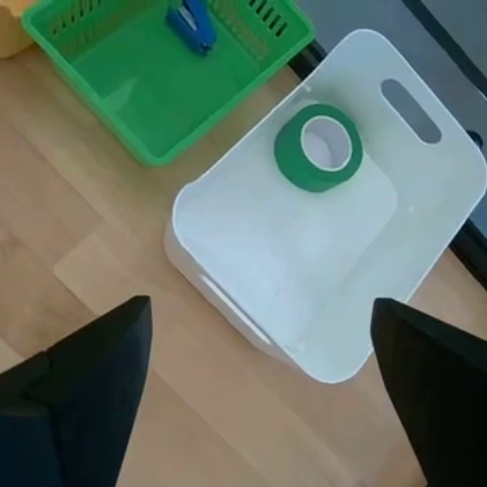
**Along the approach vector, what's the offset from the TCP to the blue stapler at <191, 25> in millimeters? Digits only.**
248

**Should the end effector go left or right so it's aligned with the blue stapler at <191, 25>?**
left

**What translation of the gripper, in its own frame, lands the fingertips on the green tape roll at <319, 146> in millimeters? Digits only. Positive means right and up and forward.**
[60, 7, 237]

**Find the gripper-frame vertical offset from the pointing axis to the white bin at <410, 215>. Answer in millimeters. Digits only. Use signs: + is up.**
-45

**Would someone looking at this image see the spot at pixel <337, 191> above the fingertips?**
yes

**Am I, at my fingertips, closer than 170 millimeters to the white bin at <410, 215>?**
no

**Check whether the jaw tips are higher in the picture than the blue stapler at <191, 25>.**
no

